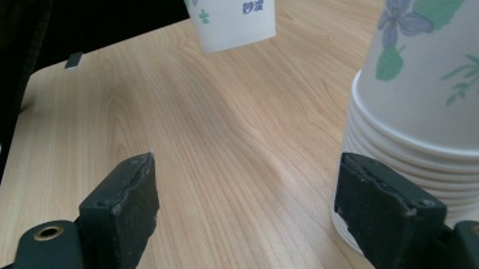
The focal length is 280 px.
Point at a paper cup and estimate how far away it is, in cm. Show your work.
Position in the image: (232, 22)
Endpoints: (196, 26), (274, 26)
Size in the image = 274 - 196 = 78 px
Physical size: about 5.3 cm
Depth = focal length * physical size / size in the image = 280 * 5.3 / 78 = 19.0 cm
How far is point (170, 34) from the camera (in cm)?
44.9
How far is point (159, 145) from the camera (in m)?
0.28
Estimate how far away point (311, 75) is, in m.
0.31
